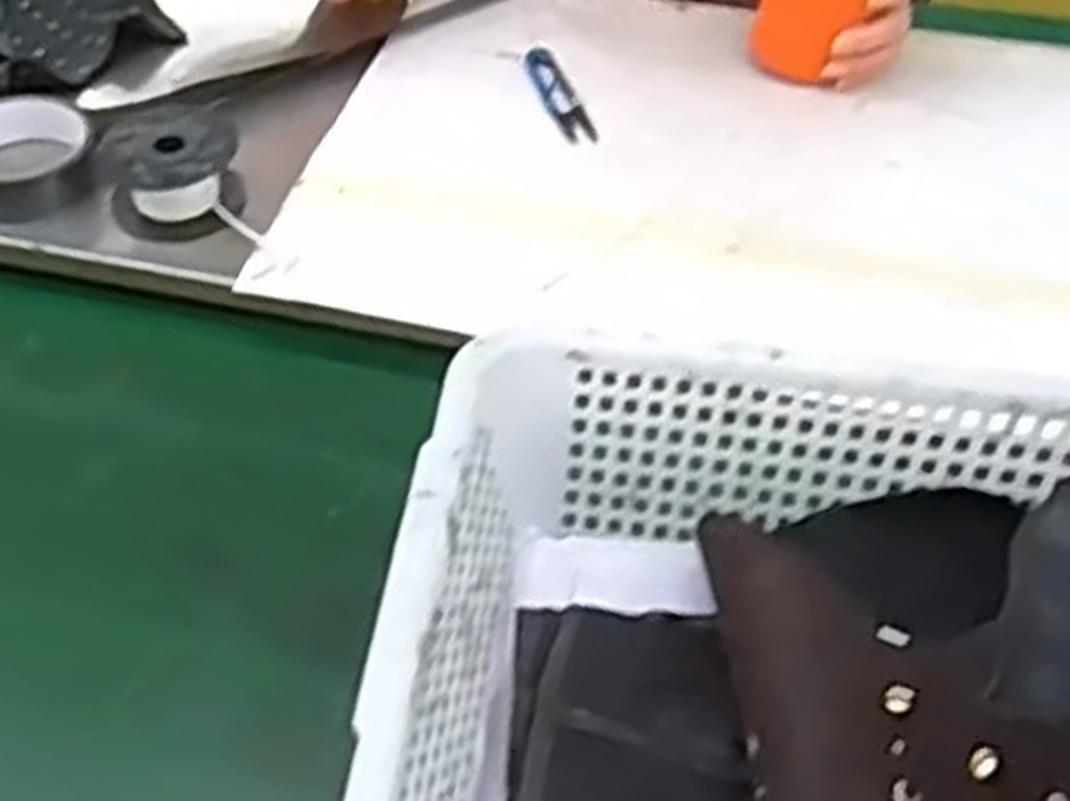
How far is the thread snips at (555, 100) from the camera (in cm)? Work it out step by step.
Edge pixels: (534, 46), (590, 142)
Actual size: about 7.4 cm
Size in the image = sqrt((590 - 534)^2 + (142 - 46)^2) = 111 px
Focal length: about 1290 px
Distance = focal length * actual size / size in the image = 1290 * 7.4 / 111 = 86.0 cm
